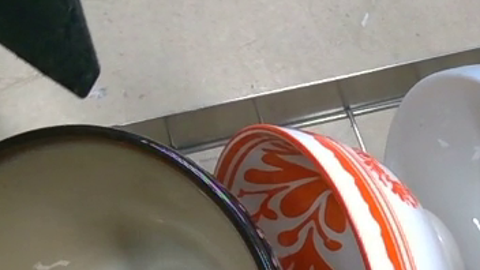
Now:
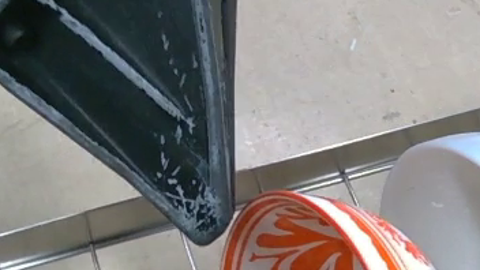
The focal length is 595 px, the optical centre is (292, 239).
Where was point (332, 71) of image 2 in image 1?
[339, 48]
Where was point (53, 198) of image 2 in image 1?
hidden
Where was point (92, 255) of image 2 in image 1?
hidden
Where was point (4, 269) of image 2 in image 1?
out of view
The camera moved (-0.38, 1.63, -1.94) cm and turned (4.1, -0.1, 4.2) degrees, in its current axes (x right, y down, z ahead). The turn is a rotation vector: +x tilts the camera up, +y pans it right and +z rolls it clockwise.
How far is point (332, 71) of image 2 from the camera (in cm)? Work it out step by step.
Match in image 1: (339, 48)
Lens distortion: small
Without the rotation = (339, 48) rotated by (-4.1, 0.1, -4.2) degrees = (327, 91)
Parallax in y = 91 - 71 = 20 px
Pixels from centre = 91 - 239 = -148 px
Depth = (focal length · move down - pixels from centre · move ahead) / parallax = (595 · 1.63 - (-148) · (-1.94)) / 20 = (969.85 - 287.12) / 20 = 682.73 / 20 = 34.1 cm
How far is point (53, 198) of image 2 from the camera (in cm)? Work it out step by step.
Match in image 1: hidden, so can't triangulate
Depth by eye ≈ 30.4 cm
